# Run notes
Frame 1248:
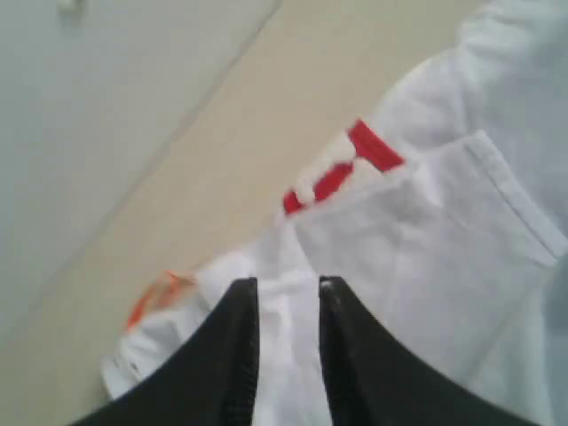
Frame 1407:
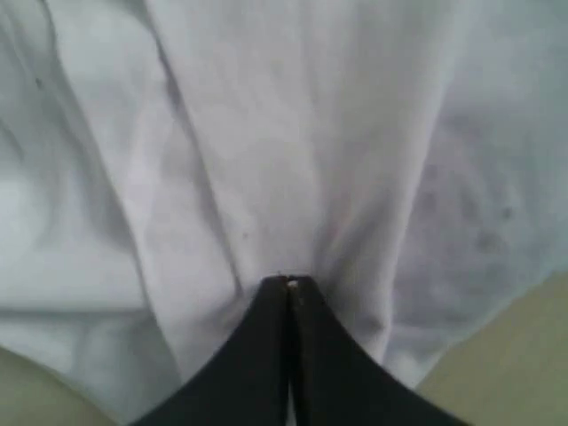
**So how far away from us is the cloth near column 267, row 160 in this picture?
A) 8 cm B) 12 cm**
B) 12 cm

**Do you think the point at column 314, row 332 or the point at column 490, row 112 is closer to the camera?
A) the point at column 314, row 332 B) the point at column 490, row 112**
A) the point at column 314, row 332

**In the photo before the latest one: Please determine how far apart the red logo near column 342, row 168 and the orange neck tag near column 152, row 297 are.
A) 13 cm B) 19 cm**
B) 19 cm

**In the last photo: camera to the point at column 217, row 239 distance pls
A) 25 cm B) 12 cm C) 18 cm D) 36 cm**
B) 12 cm

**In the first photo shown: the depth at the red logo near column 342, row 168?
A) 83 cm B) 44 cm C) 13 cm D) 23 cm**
D) 23 cm

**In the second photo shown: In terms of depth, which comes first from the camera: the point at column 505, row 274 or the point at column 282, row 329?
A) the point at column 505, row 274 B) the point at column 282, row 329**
B) the point at column 282, row 329

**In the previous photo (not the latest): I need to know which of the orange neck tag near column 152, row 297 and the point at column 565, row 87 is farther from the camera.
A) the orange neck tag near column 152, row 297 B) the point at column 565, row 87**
A) the orange neck tag near column 152, row 297

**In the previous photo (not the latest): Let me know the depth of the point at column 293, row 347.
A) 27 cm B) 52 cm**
A) 27 cm

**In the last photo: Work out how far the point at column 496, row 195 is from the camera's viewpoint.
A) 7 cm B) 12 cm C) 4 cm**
B) 12 cm

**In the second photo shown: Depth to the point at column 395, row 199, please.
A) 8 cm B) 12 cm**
B) 12 cm

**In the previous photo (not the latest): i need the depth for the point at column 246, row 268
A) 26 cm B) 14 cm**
A) 26 cm

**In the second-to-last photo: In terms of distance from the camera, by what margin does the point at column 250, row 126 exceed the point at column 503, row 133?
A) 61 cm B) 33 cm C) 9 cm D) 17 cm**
C) 9 cm

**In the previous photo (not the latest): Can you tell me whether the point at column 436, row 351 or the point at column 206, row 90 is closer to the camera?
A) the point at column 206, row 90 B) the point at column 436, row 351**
B) the point at column 436, row 351

